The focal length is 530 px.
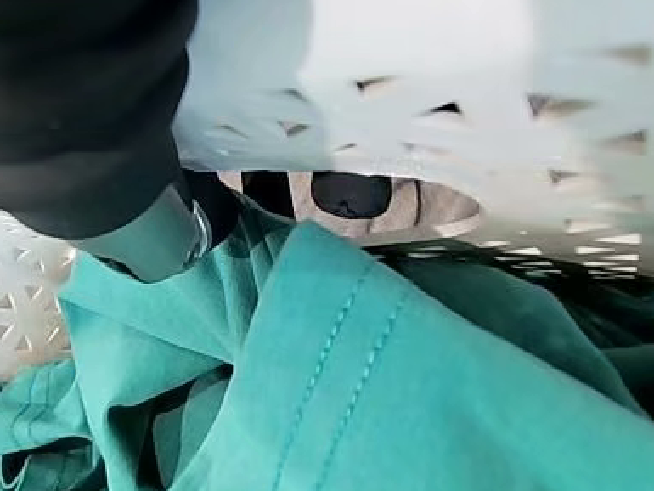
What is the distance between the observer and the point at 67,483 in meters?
0.166

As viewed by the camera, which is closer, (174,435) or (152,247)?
(152,247)

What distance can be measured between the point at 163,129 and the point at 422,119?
0.107ft

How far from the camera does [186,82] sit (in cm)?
6.6

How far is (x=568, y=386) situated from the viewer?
8.1cm

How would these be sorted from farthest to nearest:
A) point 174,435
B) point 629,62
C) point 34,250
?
1. point 34,250
2. point 174,435
3. point 629,62

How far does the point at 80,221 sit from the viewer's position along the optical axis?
0.234ft

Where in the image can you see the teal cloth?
[452, 447]

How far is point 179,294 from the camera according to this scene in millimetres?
119

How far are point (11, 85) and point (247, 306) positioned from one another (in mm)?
69

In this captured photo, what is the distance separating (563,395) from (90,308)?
10.9cm

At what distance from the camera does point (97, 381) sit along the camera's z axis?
0.132m

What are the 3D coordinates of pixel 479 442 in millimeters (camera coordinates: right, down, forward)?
(21, 28, 78)

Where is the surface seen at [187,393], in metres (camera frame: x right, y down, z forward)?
(-0.035, 0.037, 0.134)

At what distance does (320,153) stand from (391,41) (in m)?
0.032

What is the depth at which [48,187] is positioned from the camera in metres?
0.062

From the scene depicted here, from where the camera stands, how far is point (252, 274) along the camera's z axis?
11.1 cm
